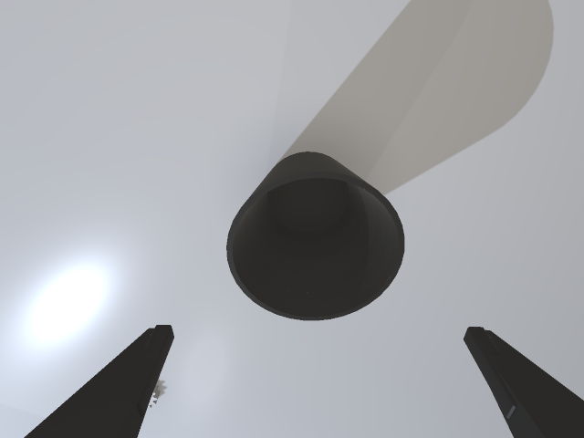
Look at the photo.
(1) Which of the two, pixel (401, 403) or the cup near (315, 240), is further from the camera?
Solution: Pixel (401, 403)
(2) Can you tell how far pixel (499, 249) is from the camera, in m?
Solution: About 0.254 meters
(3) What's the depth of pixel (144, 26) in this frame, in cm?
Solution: About 18.2 centimeters
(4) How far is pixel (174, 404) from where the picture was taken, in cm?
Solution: About 34.2 centimeters
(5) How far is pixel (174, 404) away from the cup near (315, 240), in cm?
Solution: About 25.1 centimeters
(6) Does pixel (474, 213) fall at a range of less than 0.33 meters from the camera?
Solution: Yes
